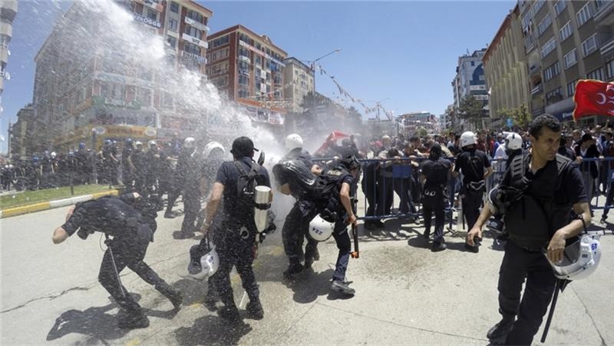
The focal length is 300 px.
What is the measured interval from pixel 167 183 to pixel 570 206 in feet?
26.0

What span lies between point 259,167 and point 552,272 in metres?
2.55

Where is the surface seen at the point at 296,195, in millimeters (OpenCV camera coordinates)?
(-131, 286, 3805)

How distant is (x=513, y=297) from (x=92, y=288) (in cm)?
466

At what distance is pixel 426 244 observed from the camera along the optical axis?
195 inches

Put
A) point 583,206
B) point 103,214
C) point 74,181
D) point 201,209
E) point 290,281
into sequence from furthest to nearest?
point 74,181 → point 201,209 → point 290,281 → point 103,214 → point 583,206

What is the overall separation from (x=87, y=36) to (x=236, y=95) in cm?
3199

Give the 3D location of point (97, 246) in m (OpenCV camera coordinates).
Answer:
(-3.85, 1.35, 5.54)

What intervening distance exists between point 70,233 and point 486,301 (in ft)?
13.5

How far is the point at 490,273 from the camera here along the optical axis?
375 centimetres

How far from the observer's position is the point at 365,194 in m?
5.99

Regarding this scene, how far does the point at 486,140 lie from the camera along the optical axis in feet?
48.5

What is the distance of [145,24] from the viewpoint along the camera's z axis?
85.9 ft

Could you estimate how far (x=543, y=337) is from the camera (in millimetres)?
2188

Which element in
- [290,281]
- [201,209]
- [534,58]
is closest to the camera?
[290,281]

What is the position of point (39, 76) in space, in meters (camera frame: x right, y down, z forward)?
(-12.20, -4.39, 13.73)

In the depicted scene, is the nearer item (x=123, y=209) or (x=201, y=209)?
(x=123, y=209)

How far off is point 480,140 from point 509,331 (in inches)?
456

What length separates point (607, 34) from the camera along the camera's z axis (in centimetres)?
2398

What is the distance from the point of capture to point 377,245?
502cm

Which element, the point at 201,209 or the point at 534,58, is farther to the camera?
the point at 534,58

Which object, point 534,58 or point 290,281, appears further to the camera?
point 534,58

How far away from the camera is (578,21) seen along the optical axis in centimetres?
2736
